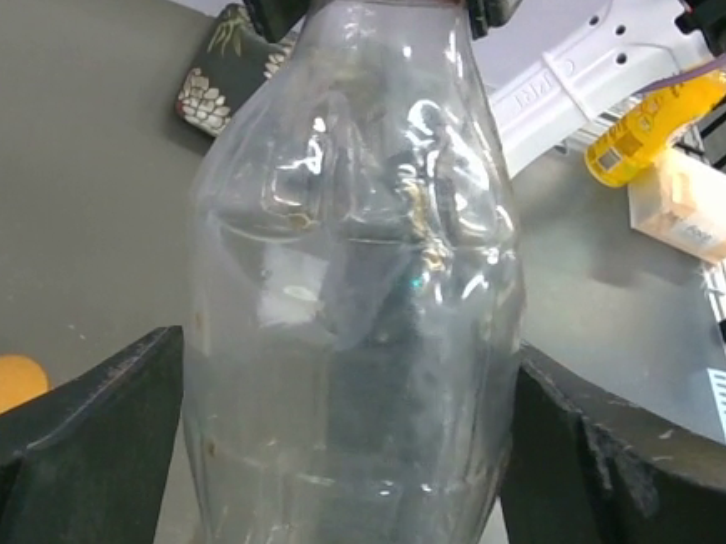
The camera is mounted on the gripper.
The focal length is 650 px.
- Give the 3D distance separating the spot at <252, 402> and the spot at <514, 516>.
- 0.057 m
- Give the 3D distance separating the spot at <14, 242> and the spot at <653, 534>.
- 0.525 m
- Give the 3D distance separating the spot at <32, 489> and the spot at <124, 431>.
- 0.032 m
